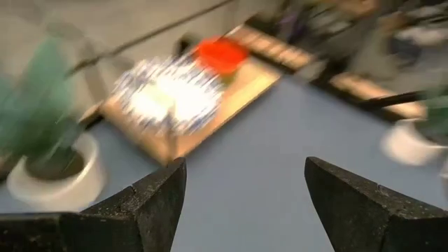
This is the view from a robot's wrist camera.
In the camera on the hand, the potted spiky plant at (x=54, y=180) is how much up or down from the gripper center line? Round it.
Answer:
Should be 11 centimeters down.
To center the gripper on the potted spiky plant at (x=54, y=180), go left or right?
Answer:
The potted spiky plant at (x=54, y=180)? left.
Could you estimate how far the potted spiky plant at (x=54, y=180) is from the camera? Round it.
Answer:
30 centimeters or so.
